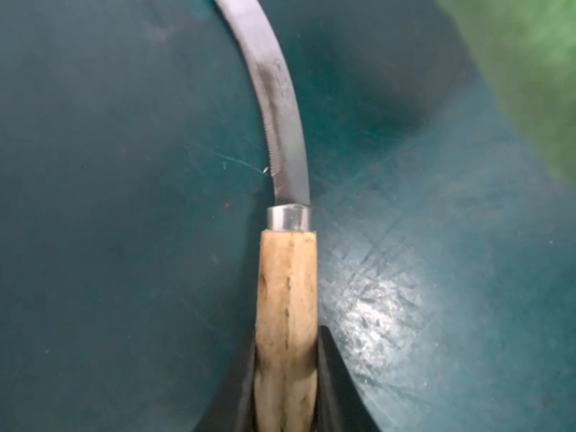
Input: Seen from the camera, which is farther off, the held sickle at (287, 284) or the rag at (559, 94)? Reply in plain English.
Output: Out of the held sickle at (287, 284) and the rag at (559, 94), the one further from the camera is the rag.
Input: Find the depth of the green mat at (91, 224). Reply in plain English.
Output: The estimated depth of the green mat at (91, 224) from the camera is 3.7 inches.
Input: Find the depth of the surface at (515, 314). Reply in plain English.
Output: The camera's distance to the surface at (515, 314) comes out to 4.0 inches.
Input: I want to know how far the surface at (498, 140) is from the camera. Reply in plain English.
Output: Seen from the camera, the surface at (498, 140) lies at a depth of 4.1 inches.
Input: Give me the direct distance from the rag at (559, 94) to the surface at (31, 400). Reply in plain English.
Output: The rag at (559, 94) and the surface at (31, 400) sit about 9.7 inches from each other.
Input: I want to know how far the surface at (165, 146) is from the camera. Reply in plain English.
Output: The estimated depth of the surface at (165, 146) from the camera is 3.8 inches.
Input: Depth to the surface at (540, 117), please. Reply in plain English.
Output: As far as I can tell, the surface at (540, 117) is 4.2 inches from the camera.
